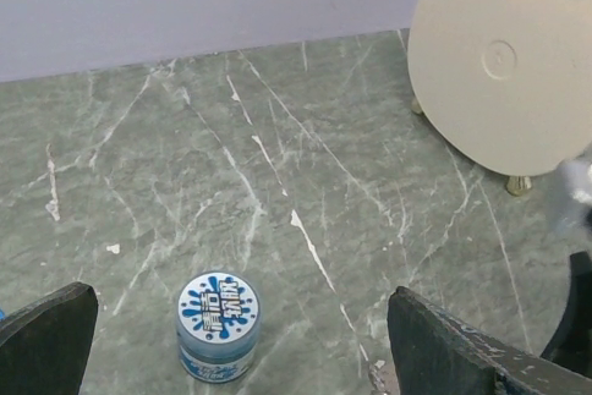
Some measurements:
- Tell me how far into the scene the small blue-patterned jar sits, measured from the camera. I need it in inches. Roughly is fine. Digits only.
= 15
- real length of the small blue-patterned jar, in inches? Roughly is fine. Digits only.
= 3
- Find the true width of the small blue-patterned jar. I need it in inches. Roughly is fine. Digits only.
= 2
